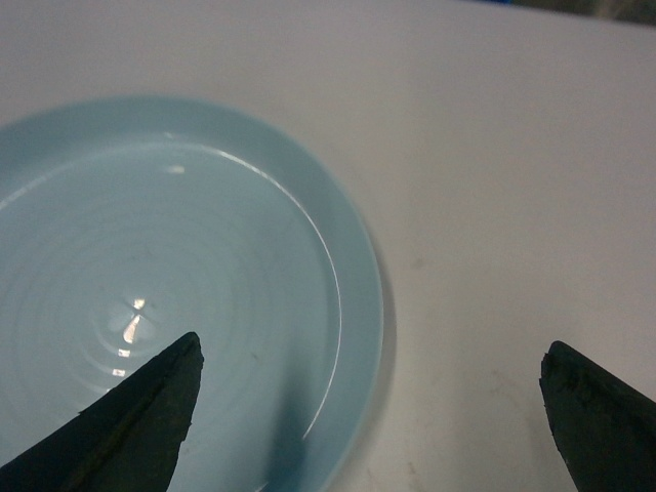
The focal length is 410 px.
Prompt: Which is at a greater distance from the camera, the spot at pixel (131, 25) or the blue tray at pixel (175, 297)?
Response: spot at pixel (131, 25)

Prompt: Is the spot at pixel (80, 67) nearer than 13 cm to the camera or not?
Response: no

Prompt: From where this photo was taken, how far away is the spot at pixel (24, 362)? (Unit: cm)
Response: 14.8

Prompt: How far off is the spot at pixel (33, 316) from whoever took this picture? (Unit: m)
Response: 0.155

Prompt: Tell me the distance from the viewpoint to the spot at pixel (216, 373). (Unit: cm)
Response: 15.3

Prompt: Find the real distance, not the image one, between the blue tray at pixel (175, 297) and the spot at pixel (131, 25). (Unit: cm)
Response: 16.4

